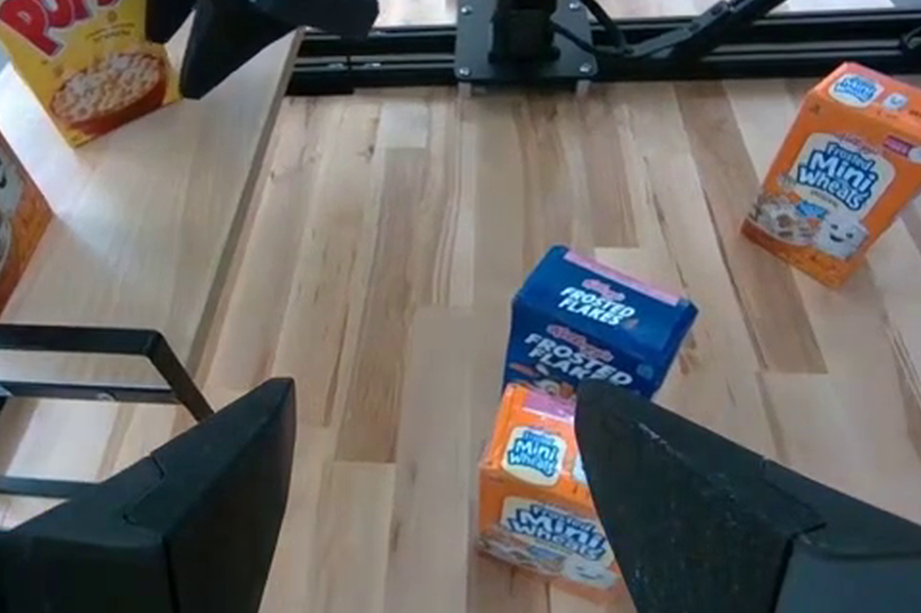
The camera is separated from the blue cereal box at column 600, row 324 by 0.28 m.
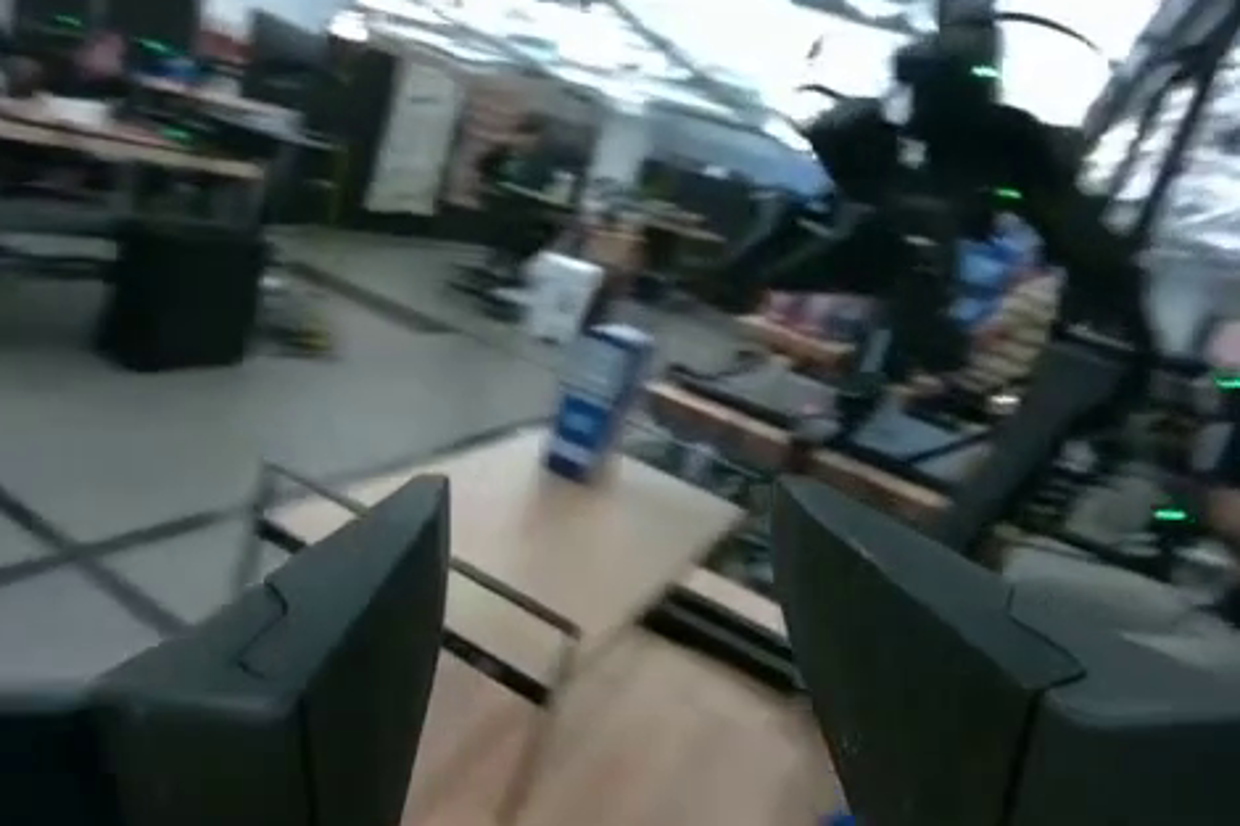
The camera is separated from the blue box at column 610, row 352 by 0.68 m.
